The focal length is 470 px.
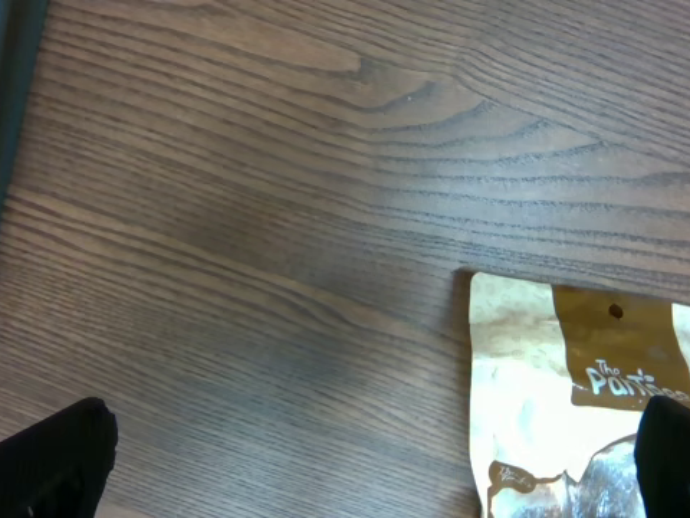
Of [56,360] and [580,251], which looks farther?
[56,360]

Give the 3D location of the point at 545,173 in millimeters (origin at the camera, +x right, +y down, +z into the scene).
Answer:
(107, -46, 244)

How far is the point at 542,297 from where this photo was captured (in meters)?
0.249

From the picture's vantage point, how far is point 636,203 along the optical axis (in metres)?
0.244

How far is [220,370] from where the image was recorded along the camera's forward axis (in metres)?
0.266

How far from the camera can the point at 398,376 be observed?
26.1cm

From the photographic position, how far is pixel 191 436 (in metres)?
0.271

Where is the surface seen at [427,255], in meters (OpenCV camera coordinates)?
(0.045, -0.002, 0.253)

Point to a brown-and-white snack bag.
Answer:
[601, 387]

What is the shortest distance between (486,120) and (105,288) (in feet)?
0.745

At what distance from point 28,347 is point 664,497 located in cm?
30.4

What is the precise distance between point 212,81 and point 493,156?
15.4cm

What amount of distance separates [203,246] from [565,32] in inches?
8.75

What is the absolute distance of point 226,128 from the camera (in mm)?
251

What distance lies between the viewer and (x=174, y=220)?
0.258 meters

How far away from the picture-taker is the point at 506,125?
0.243m

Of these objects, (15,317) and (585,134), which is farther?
(15,317)
